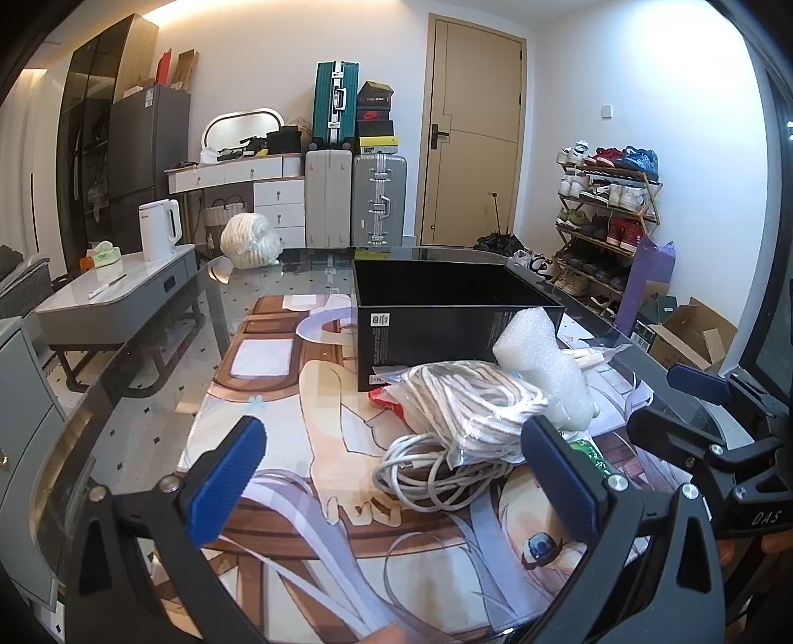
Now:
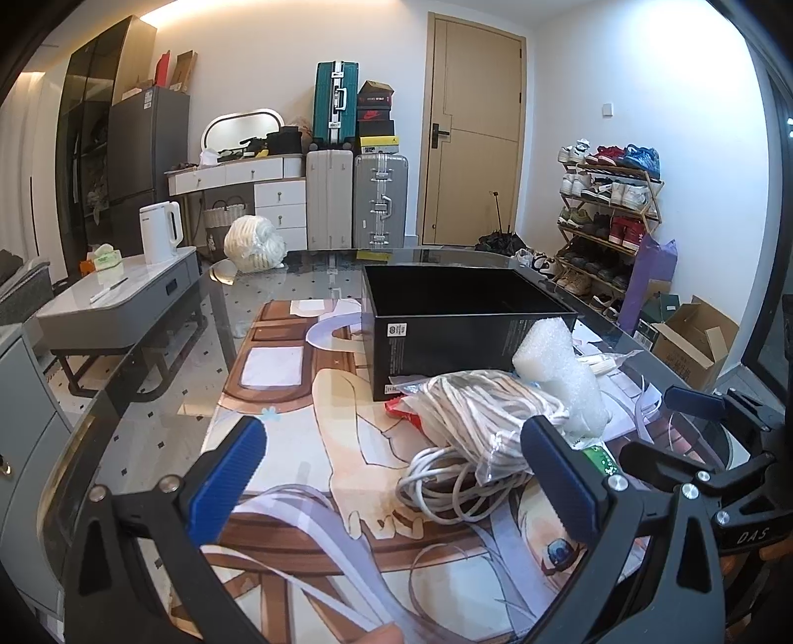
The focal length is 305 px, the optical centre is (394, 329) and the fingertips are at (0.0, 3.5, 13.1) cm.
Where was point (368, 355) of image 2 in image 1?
[354, 347]
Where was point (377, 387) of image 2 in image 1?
[362, 378]
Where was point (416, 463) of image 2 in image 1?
[392, 449]
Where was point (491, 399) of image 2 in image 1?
[470, 387]
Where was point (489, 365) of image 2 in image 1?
[474, 357]
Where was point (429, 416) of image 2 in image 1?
[409, 404]
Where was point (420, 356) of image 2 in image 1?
[405, 347]
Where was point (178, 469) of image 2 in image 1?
[174, 465]
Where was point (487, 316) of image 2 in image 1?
[470, 307]
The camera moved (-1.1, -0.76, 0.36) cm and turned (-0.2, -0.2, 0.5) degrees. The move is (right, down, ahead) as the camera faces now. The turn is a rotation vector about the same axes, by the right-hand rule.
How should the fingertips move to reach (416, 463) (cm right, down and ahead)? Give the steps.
In image 1: (392, 449)
Lens distortion: small
Without the rotation = (392, 449) rotated by (0.2, 0.2, -0.5) degrees = (394, 448)
Parallax in x = 394 - 416 = -22 px
Pixels from centre = 394 - 394 = 0 px
Depth = (focal length × move right - pixels from centre × move ahead) / parallax = (305 × (-1.1) - 0 × 0.36) / (-22) = (-335.5 - 0) / (-22) = -335.5 / (-22) = 15.2 cm
Right of the camera ≈ 1.2 cm
Down from the camera ≈ 7.2 cm
From the fingertips = (right, down, depth) - fingertips = (1.2, 7.2, 15.2) - (0.0, 3.5, 13.1) = (1.2, 3.7, 2.1) cm
Would closing now pinch that exact spot? no
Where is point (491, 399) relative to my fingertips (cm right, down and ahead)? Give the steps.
In image 1: (470, 387)
Lens distortion: too large to triangulate
Estimated depth ≈ 15.1 cm
Right of the camera ≈ 5.1 cm
Down from the camera ≈ 3.7 cm
From the fingertips = (right, down, depth) - fingertips = (5.1, 3.7, 15.1) - (0.0, 3.5, 13.1) = (5.1, 0.2, 2.0) cm
Would closing now pinch that exact spot? no
